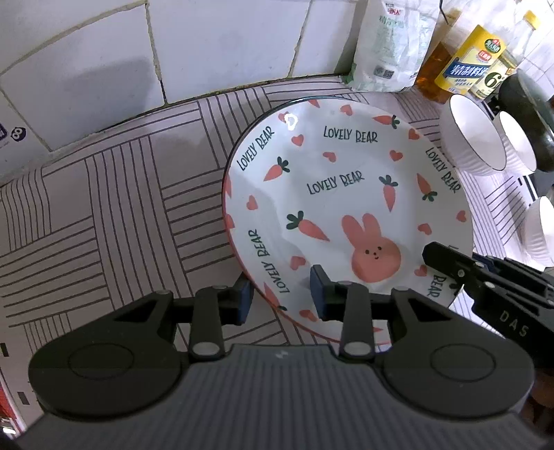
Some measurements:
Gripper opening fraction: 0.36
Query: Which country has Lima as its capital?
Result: Lima is the capital of Peru.
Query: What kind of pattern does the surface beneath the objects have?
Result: It is a light surface printed with thin dark lines running in different directions.
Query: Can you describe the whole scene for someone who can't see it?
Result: A black gripper reaches in from the bottom over a round white dish decorated with red and dark green drawings and small lettering. White tiles line the back, while white cups and bottles with amber contents and yellow labels crowd the right side. Another dark mechanical part is visible at the lower right.
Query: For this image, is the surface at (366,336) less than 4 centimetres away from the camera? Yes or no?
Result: No.
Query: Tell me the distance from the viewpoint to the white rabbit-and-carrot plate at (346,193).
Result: Approximately 19.6 centimetres.
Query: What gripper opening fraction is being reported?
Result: 0.36
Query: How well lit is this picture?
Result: It is evenly and fairly brightly lit, with only soft shadows.
